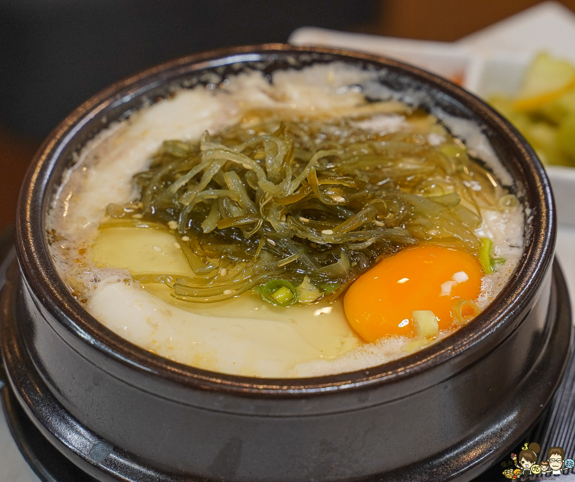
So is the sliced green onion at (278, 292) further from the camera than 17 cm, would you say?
Yes.
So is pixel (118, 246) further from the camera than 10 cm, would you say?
Yes.
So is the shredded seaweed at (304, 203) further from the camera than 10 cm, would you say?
Yes.
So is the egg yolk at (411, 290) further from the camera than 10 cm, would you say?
Yes.
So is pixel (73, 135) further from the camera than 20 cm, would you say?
Yes.
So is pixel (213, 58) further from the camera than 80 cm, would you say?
No.
